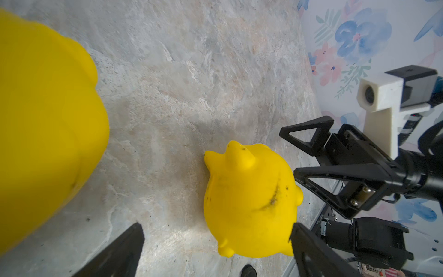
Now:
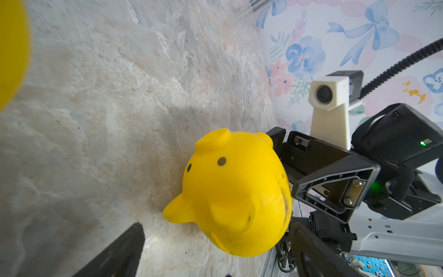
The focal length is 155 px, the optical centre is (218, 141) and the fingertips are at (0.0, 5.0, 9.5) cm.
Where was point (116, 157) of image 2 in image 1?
[158, 168]
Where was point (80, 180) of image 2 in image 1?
[137, 185]
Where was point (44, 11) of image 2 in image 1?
[113, 77]
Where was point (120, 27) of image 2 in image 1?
[158, 70]
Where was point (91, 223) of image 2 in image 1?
[144, 213]
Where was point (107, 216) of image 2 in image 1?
[153, 209]
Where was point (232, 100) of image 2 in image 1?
[261, 103]
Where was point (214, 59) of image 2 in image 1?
[241, 68]
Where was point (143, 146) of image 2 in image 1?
[176, 158]
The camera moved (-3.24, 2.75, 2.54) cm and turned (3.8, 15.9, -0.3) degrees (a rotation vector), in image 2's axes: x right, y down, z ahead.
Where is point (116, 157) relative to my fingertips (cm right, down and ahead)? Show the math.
Match in image 1: (158, 168)
Lens distortion: small
With the camera's turn undone = (158, 168) rotated by (-3.8, -15.9, 0.3) degrees = (99, 184)
Parallax in y = 184 - 157 = 27 px
Pixels from centre = 184 - 141 = 43 px
Depth = (focal length × move down - pixels from centre × move ahead) / parallax = (155 × 2.75 - 43 × 2.54) / 27 = (426.25 - 109.22) / 27 = 317.03 / 27 = 11.7 cm
Right of the camera = (x - centre x) × depth / focal length = (116 - 218) × 11.7 / 155 = -7.7 cm
Down from the camera = (y - centre y) × depth / focal length = (157 - 141) × 11.7 / 155 = 1.2 cm
Offset = (right, down, depth) - fingertips = (-7.7, 1.2, 11.7) - (0.0, 5.0, 9.5) = (-7.7, -3.8, 2.2) cm
Between the fingers? no
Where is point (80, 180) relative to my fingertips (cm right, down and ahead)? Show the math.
Match in image 1: (137, 185)
Lens distortion: small
With the camera's turn undone = (137, 185) rotated by (-3.8, -15.9, 0.3) degrees = (67, 207)
Parallax in y = 207 - 180 = 27 px
Pixels from centre = 207 - 141 = 66 px
Depth = (focal length × move down - pixels from centre × move ahead) / parallax = (155 × 2.75 - 66 × 2.54) / 27 = (426.25 - 167.64) / 27 = 258.61 / 27 = 9.6 cm
Right of the camera ≈ -8.5 cm
Down from the camera ≈ 2.2 cm
Offset = (right, down, depth) - fingertips = (-8.5, 2.2, 9.6) - (0.0, 5.0, 9.5) = (-8.5, -2.8, 0.1) cm
Between the fingers? no
